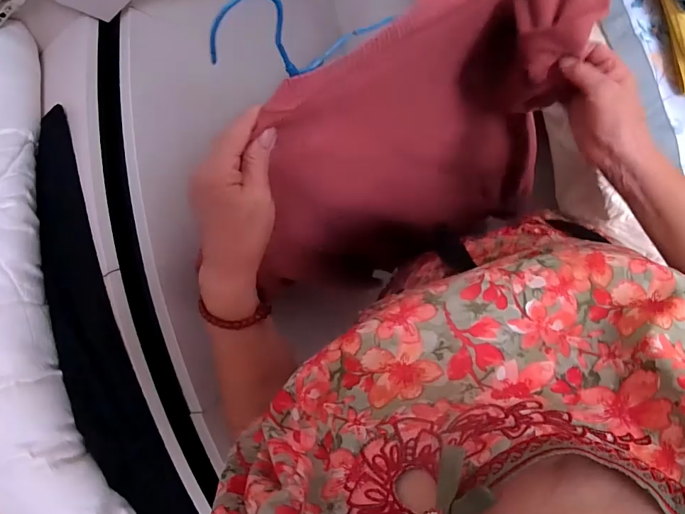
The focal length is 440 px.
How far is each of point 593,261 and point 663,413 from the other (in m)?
0.092

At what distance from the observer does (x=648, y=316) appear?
0.577 feet

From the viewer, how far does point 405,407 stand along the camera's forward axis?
22.3 centimetres

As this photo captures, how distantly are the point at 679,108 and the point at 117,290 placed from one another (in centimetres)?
76.9

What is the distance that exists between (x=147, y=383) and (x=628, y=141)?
0.476 meters

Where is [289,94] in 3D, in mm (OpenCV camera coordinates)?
(-41, -112, 294)

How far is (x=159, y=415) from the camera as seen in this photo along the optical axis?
0.386m

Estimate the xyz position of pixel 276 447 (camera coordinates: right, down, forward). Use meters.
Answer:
(-0.041, 0.103, 0.224)

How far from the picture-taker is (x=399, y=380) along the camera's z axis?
23.5cm

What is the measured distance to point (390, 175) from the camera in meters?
0.507

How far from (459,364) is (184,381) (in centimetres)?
31.1

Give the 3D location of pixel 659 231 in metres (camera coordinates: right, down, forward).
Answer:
(0.255, -0.018, 0.287)

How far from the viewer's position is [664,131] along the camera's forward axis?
1.632ft

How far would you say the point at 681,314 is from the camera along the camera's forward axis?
16.9cm

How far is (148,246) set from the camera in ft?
1.382

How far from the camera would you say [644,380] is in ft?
0.531
